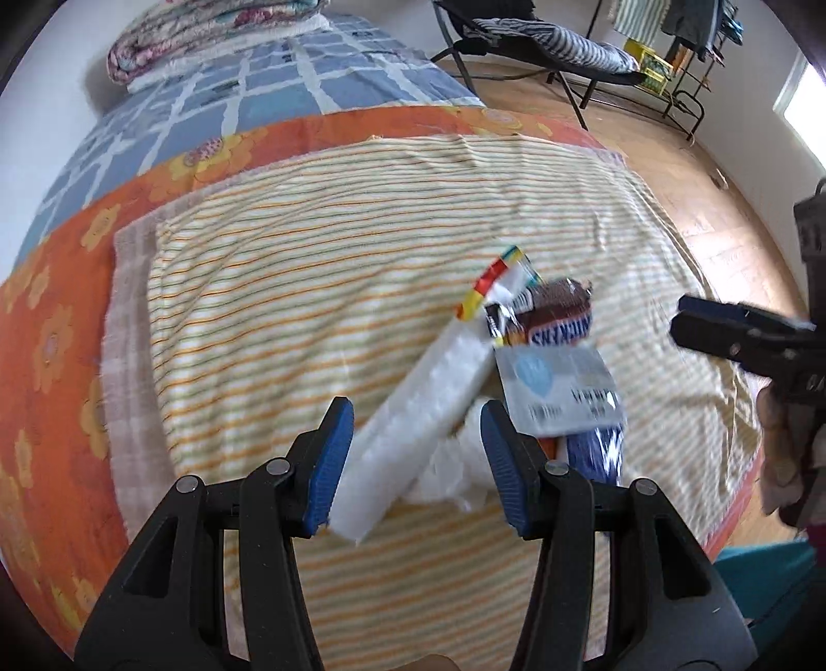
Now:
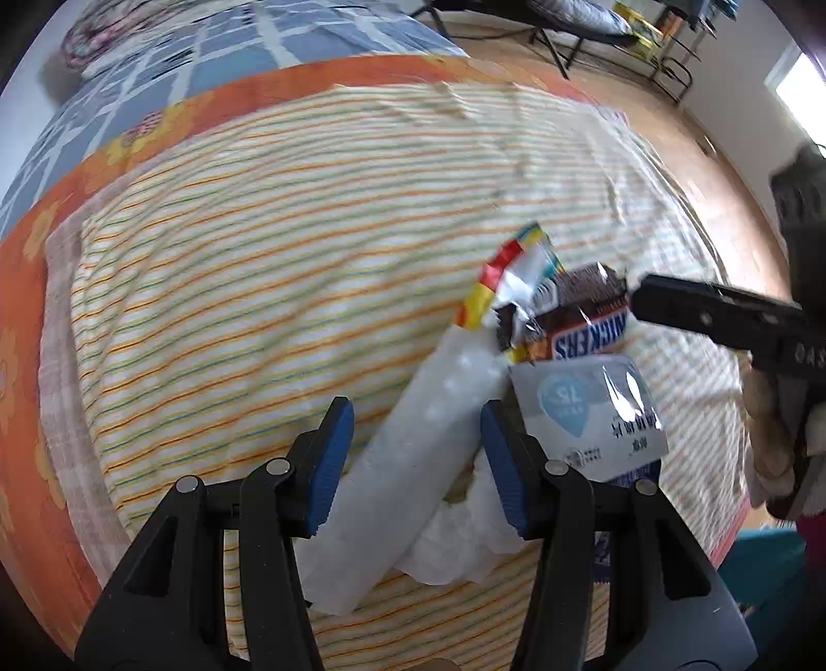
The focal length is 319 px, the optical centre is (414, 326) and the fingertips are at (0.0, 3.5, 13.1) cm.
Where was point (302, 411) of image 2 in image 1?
[342, 374]
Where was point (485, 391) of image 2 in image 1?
[476, 362]
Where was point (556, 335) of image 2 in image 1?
[532, 329]
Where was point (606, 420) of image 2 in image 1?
[568, 387]
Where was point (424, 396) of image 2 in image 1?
[431, 363]
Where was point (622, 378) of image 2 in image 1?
[586, 363]
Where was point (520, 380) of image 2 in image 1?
[501, 357]
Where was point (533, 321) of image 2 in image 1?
[513, 318]
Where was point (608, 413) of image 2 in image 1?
[570, 383]
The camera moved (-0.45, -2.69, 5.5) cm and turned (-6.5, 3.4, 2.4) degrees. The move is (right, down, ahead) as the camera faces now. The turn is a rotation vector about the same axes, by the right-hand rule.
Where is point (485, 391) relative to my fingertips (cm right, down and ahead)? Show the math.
Match in image 1: (476, 362)
Lens distortion: small
Corrected for the turn = (476, 362) rotated by (6.5, -3.4, -2.4) degrees = (457, 323)
Disparity in y = 323 - 391 = -68 px
Pixels from centre = 323 - 326 = -3 px
Depth = (focal length × move down - pixels from centre × move ahead) / disparity = (319 × (-2.69) - (-3) × 5.5) / (-68) = (-858.11 - (-16.5)) / (-68) = -841.61 / (-68) = 12.4 cm
Right of the camera = (x - centre x) × depth / focal length = (485 - 414) × 12.4 / 319 = 2.8 cm
Down from the camera = (y - centre y) × depth / focal length = (391 - 326) × 12.4 / 319 = 2.5 cm
Offset = (right, down, depth) - fingertips = (2.8, 2.5, 12.4) - (0.0, 3.5, 13.1) = (2.8, -1.0, -0.7) cm
Between the fingers? maybe
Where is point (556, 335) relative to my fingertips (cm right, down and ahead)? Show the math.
Match in image 1: (532, 329)
Lens distortion: small
Corrected for the turn = (532, 329) rotated by (6.5, -3.4, -2.4) degrees = (511, 288)
Disparity in y = 288 - 335 = -47 px
Pixels from centre = 288 - 326 = -38 px
Depth = (focal length × move down - pixels from centre × move ahead) / disparity = (319 × (-2.69) - (-38) × 5.5) / (-47) = (-858.11 - (-209)) / (-47) = -649.11 / (-47) = 13.8 cm
Right of the camera ≈ 6.6 cm
Down from the camera ≈ 0.4 cm
Offset = (right, down, depth) - fingertips = (6.6, 0.4, 13.8) - (0.0, 3.5, 13.1) = (6.6, -3.1, 0.7) cm
Between the fingers? no
